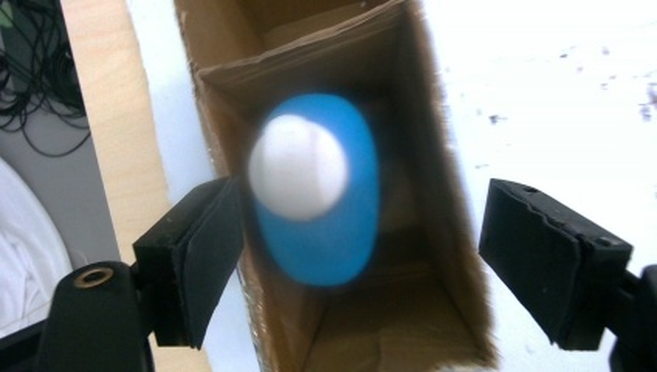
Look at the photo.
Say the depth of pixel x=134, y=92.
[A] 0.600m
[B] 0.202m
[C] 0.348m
C
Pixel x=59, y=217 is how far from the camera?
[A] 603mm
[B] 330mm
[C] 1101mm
C
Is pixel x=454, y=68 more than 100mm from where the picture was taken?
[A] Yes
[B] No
A
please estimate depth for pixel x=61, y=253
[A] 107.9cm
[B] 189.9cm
A
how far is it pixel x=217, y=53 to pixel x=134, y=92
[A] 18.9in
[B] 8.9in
B
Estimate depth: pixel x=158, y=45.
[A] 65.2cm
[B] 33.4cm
B
